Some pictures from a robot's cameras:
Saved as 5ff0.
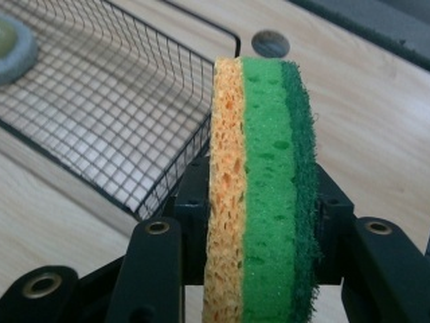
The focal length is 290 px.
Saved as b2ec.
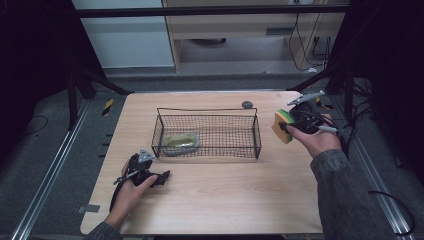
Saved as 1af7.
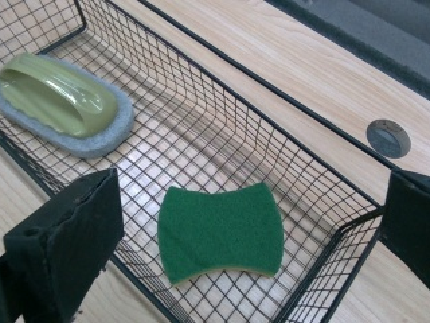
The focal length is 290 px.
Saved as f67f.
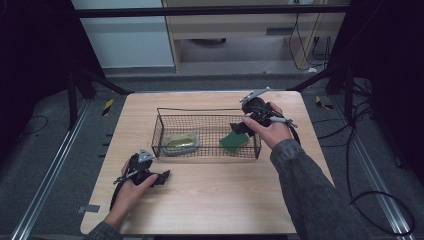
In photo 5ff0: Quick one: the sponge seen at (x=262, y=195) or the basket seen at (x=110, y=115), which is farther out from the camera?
basket
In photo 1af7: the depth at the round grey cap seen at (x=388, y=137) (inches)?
13
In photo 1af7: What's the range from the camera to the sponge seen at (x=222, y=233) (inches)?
9
